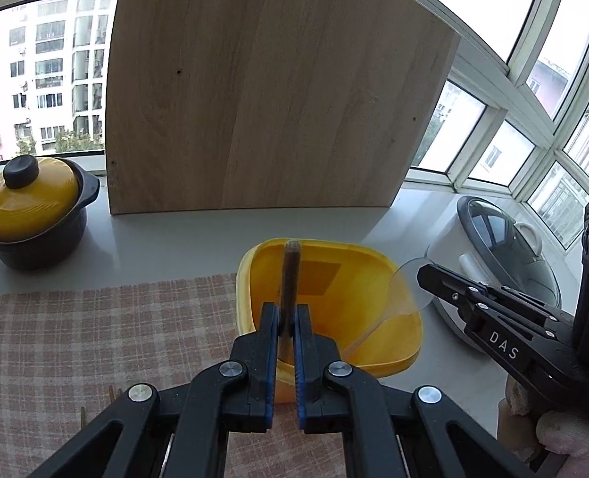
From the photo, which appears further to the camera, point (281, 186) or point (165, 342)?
point (281, 186)

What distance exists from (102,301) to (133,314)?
4.3 cm

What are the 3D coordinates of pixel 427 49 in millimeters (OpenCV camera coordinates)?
(234, -328, 386)

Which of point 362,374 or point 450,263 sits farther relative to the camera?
point 450,263

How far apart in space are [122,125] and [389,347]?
1.255ft

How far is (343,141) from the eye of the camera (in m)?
0.46

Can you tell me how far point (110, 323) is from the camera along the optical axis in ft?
0.85

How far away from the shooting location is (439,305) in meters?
0.41

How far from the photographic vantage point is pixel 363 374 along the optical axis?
7.7 centimetres

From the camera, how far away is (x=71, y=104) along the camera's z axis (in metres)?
0.33

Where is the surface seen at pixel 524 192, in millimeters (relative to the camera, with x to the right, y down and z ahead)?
(1238, -248, 1188)

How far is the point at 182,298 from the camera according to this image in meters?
0.32

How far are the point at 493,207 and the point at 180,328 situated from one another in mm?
550

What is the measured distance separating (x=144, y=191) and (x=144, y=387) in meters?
0.36

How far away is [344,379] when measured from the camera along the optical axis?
0.07 m

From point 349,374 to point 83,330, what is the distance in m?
0.30

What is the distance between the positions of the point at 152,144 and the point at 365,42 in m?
0.33

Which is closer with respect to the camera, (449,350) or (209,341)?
(209,341)

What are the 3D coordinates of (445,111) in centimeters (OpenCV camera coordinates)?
(42.2, -35.2, 67.2)

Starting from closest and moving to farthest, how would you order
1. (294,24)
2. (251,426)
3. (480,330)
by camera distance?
(251,426)
(480,330)
(294,24)

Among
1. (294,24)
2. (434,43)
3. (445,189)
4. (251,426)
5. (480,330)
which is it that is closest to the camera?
(251,426)

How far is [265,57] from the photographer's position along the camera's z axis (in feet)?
1.04

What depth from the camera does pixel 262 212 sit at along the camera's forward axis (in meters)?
0.48
